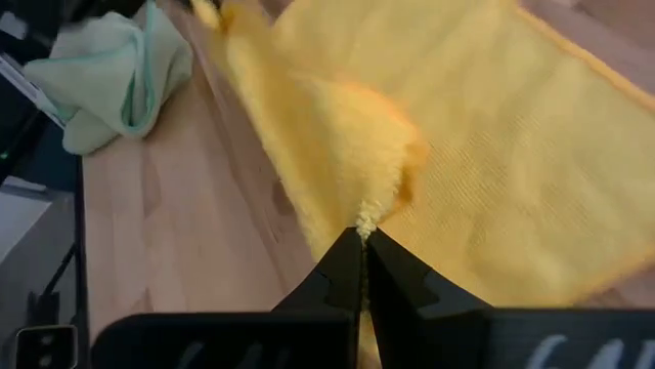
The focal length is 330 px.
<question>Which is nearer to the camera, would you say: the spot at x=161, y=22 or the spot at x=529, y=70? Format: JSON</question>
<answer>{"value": "spot at x=529, y=70"}</answer>
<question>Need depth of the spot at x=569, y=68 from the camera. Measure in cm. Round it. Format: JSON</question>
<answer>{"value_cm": 16}</answer>
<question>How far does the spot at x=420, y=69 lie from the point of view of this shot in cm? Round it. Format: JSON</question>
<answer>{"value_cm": 21}</answer>
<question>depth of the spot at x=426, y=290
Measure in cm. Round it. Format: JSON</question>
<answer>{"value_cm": 6}</answer>
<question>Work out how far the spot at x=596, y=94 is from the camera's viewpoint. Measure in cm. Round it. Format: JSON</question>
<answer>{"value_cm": 16}</answer>
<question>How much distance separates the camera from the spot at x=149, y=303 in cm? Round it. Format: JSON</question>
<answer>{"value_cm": 28}</answer>
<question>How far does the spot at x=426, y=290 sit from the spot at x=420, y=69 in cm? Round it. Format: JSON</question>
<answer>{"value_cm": 17}</answer>
